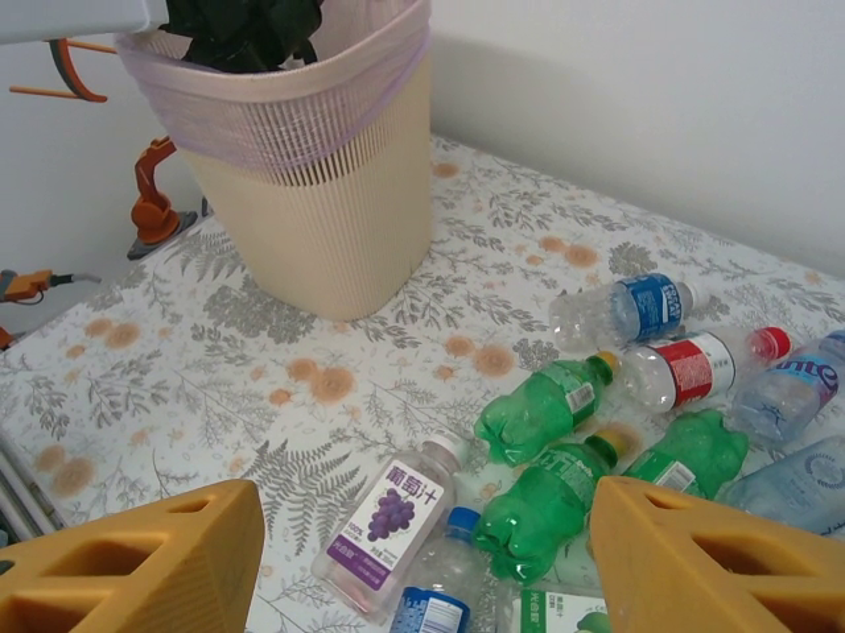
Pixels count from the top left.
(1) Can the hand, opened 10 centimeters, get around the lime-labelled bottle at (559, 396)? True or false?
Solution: True
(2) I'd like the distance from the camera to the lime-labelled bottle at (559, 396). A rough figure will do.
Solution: Approximately 45 centimeters
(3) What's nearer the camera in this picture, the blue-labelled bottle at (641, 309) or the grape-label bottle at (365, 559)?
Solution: The grape-label bottle
